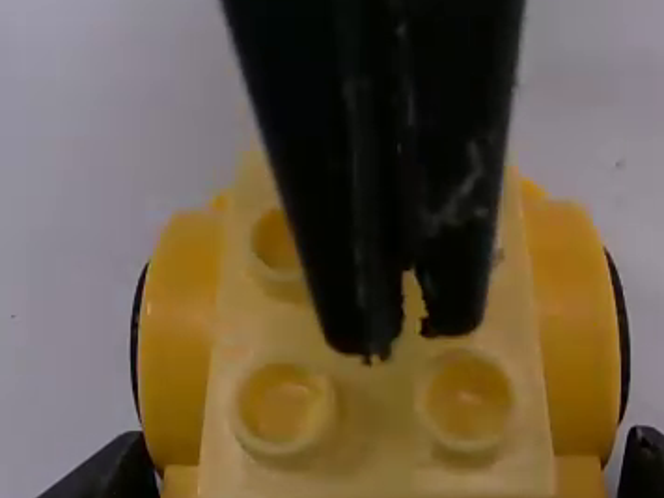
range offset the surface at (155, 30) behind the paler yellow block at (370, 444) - 0.09 meters
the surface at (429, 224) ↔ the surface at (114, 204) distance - 0.10 meters
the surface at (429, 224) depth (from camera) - 0.05 meters
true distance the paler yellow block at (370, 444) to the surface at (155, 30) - 0.12 meters
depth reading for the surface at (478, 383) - 0.07 meters
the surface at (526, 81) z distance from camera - 0.15 meters
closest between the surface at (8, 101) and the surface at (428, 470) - The surface at (428, 470)
